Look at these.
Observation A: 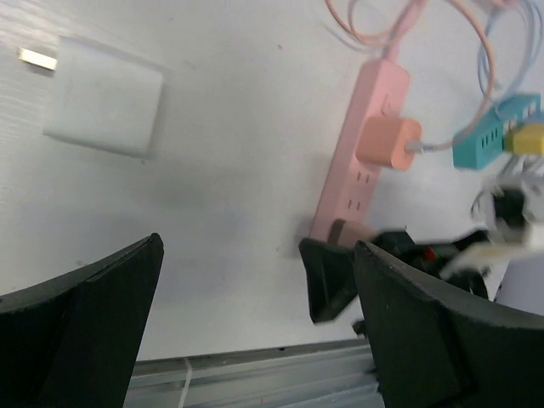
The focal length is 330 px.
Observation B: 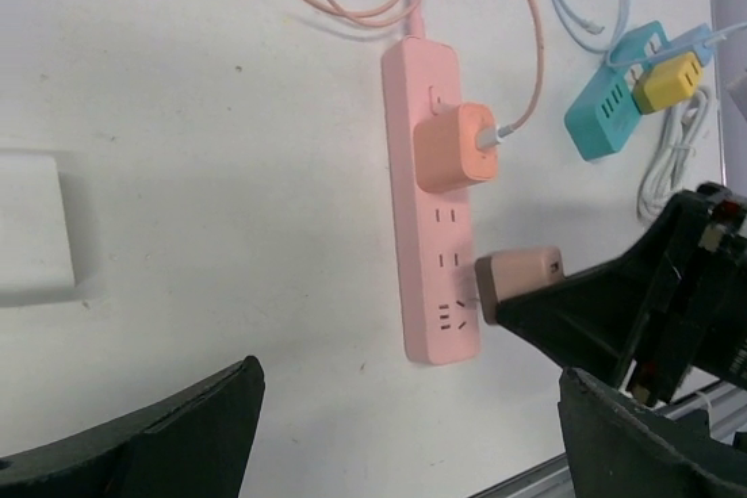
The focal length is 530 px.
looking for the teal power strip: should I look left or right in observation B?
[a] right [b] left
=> a
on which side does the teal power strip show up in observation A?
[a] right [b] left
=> a
